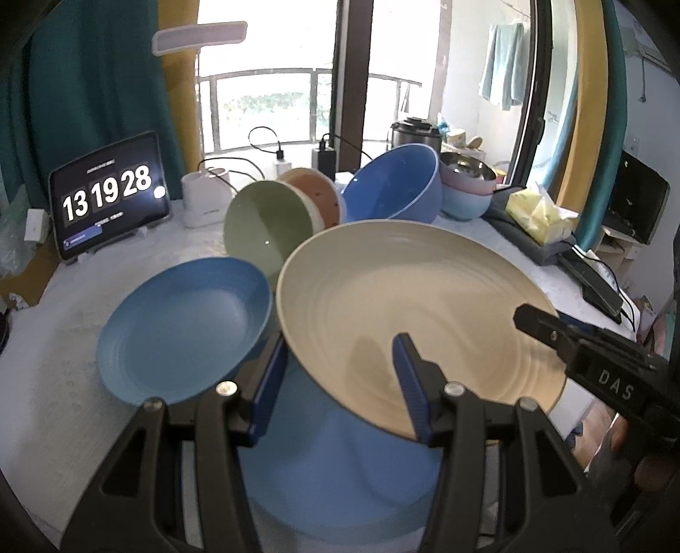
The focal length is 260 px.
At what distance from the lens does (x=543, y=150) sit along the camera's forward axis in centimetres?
106.2

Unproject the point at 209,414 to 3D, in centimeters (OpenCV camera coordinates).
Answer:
(-3.9, 4.2, 6.4)

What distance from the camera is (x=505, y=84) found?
1.050m

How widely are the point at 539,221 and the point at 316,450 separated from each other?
46.4 cm

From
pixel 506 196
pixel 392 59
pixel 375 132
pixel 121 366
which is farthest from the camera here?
pixel 375 132

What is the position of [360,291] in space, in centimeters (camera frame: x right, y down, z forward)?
(1.6, 1.2, 18.4)

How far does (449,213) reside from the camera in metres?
0.426

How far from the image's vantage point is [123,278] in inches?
10.68

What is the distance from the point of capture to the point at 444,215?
0.445 m

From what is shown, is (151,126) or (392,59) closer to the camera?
(151,126)

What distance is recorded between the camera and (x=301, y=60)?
4.608ft

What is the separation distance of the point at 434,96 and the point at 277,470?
244.2 cm

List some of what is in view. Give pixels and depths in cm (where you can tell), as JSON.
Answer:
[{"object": "light blue plate", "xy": [183, 328], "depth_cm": 21.9}, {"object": "dark blue plate", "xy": [340, 468], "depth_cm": 14.3}, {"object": "green bowl", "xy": [264, 226], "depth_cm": 31.1}, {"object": "cream plate", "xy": [408, 298], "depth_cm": 19.1}, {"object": "tablet clock", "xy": [106, 192]}]

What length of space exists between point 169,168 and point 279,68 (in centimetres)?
164.4

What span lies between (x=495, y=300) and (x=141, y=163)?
21.14 inches

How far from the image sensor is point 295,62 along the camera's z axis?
55.37 inches

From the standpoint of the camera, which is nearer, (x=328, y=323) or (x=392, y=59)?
(x=328, y=323)

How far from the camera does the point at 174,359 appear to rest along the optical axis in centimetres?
19.2
